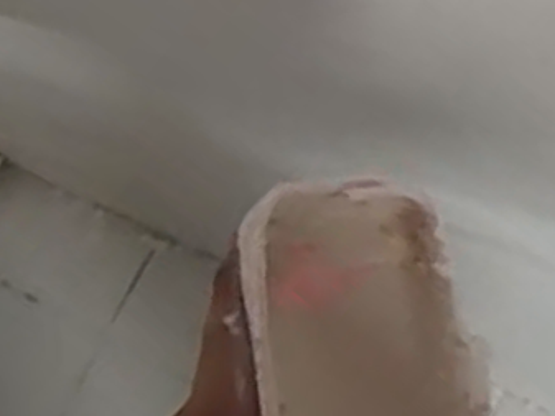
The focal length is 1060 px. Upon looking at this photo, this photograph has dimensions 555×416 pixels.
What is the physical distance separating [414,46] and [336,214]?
6.73 inches

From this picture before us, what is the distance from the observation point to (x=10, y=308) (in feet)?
5.423

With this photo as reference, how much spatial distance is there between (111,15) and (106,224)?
1.221 feet

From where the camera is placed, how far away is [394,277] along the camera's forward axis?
0.569 metres

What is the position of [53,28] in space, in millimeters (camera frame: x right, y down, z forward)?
(-280, -227, 1377)

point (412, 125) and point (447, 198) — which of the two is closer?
point (412, 125)

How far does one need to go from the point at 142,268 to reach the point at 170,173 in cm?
16.0

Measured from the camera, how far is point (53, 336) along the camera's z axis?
5.451ft

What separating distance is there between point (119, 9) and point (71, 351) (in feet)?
1.818

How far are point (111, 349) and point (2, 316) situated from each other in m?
0.167

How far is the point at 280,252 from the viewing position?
0.565m

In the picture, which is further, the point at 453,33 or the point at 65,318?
the point at 65,318

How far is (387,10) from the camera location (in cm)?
66.2

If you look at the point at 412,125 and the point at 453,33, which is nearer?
the point at 453,33

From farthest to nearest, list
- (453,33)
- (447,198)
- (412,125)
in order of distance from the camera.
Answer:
(447,198) → (412,125) → (453,33)

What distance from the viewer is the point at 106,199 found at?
1.647 meters

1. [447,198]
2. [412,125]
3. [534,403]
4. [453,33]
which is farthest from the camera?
[534,403]

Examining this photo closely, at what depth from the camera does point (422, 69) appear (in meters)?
0.695

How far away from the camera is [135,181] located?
1.620 meters

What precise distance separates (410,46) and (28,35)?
797mm

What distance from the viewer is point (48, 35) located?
138.0 cm

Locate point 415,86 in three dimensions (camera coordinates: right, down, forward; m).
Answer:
(0.095, -0.083, 0.716)

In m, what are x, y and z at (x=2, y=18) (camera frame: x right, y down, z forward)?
(-0.327, -0.228, 1.314)
